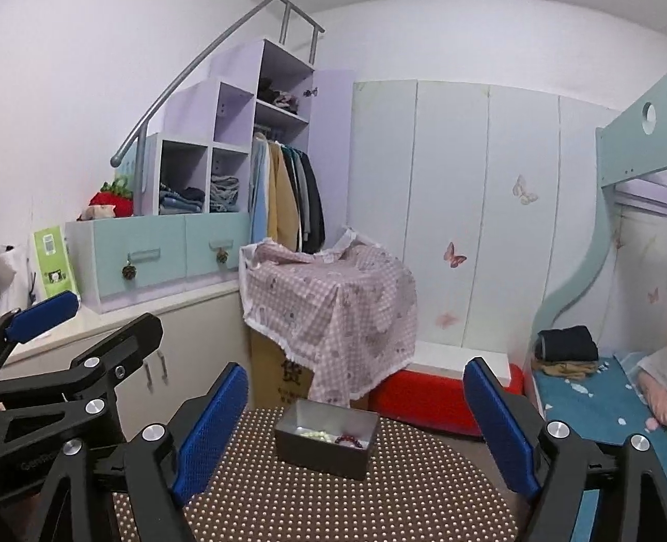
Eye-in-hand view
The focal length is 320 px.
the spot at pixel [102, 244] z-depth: 81 centimeters
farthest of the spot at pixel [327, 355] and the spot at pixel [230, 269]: The spot at pixel [230, 269]
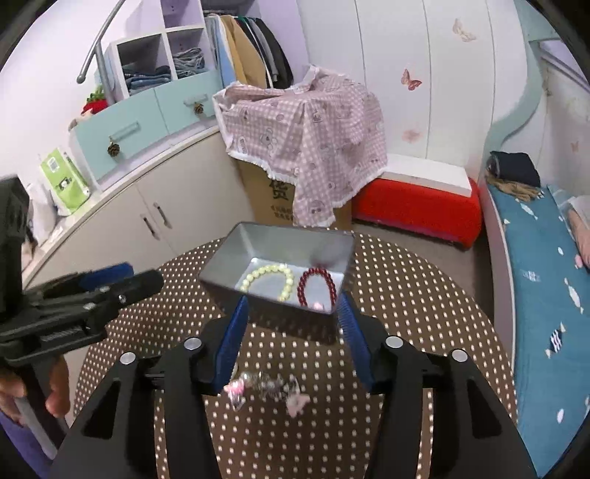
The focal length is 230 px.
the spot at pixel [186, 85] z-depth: 76 centimeters
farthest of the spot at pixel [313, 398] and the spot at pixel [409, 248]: The spot at pixel [409, 248]
